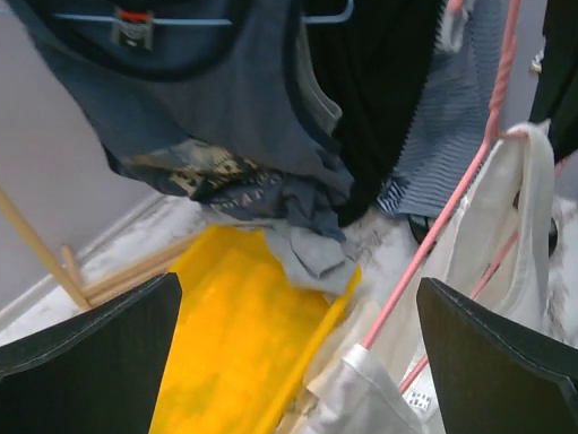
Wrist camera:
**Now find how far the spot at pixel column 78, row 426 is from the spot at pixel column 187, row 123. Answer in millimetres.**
About 527mm apart.

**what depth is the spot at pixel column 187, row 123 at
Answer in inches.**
Roughly 23.0in.

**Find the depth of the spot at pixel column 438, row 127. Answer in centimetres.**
The camera is 73.5cm from the spot at pixel column 438, row 127.

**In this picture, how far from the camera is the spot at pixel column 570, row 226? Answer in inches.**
The spot at pixel column 570, row 226 sits about 27.1in away.

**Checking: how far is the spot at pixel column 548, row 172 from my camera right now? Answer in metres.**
0.258m from the camera.

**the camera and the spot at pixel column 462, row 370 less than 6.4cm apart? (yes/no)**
No

